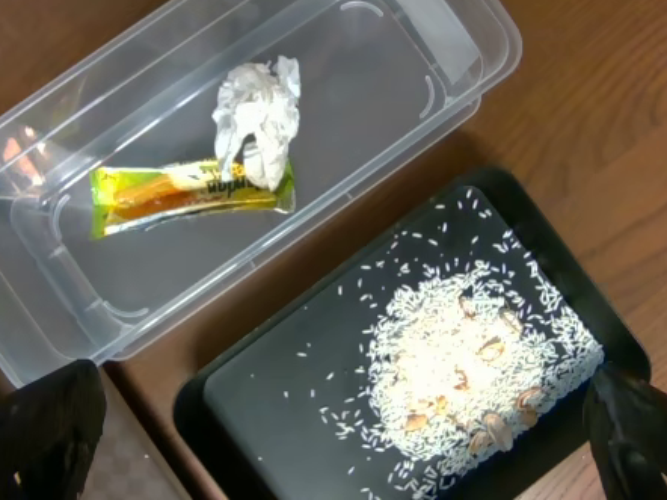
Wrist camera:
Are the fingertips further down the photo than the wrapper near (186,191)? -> yes
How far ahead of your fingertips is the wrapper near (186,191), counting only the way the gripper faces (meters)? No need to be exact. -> 0.23 meters
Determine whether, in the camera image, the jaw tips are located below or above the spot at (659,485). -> above
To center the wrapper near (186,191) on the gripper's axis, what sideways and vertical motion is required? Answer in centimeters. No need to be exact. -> 10 centimeters to the left, 4 centimeters down
